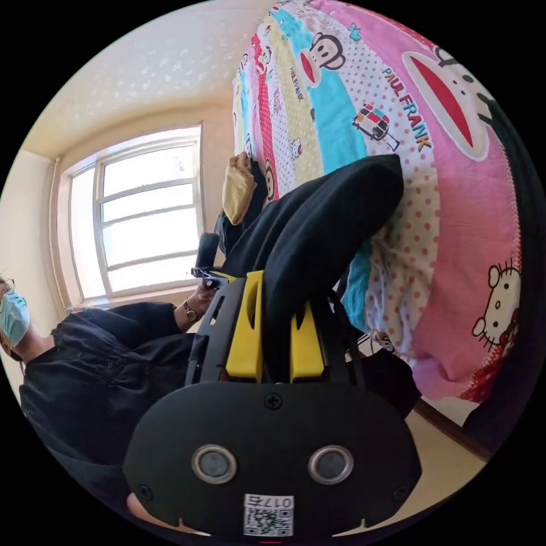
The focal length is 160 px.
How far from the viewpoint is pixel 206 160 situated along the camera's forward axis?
3.915 ft

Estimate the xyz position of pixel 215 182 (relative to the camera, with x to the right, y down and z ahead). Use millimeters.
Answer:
(-520, -886, 1288)

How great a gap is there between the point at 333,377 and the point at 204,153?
1.775 m

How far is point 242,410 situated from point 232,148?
1.795 metres

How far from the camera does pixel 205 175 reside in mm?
1237

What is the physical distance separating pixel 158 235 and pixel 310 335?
1854mm

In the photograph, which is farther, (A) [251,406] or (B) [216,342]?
(B) [216,342]

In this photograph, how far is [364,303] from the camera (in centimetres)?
22.5

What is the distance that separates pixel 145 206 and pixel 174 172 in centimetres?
47.3

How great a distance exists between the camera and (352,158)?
0.201 metres

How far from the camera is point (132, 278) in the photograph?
4.588ft

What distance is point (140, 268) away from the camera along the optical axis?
140.5 centimetres

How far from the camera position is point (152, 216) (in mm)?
1321

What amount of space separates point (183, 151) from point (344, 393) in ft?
6.836

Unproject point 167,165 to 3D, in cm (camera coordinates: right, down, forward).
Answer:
(-110.7, -119.6, 122.6)

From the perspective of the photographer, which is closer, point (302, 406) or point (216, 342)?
point (302, 406)

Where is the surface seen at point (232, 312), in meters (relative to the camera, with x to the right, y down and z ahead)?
(-0.021, 0.019, 0.085)

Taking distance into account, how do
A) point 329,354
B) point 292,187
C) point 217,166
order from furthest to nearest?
point 217,166, point 292,187, point 329,354

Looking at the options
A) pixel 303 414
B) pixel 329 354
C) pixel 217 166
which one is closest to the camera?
pixel 303 414

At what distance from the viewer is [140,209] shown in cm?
125.3

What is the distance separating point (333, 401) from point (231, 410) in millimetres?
35

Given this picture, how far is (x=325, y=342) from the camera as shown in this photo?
0.070m
